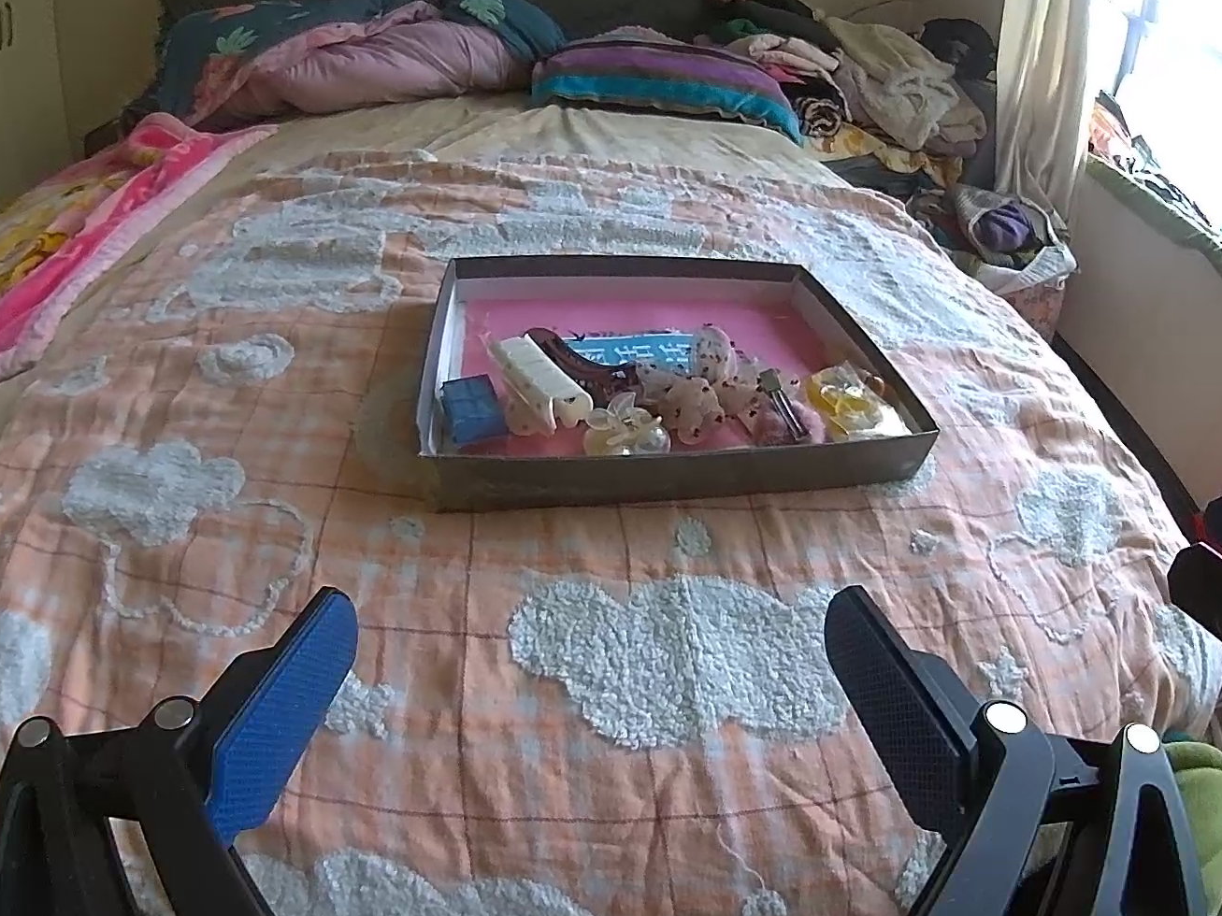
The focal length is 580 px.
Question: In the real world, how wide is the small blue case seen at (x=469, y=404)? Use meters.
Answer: 0.031 m

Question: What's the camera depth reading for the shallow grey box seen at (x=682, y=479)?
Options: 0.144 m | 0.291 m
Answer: 0.291 m

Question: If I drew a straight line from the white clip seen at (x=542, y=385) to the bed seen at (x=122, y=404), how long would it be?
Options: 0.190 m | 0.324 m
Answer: 0.324 m

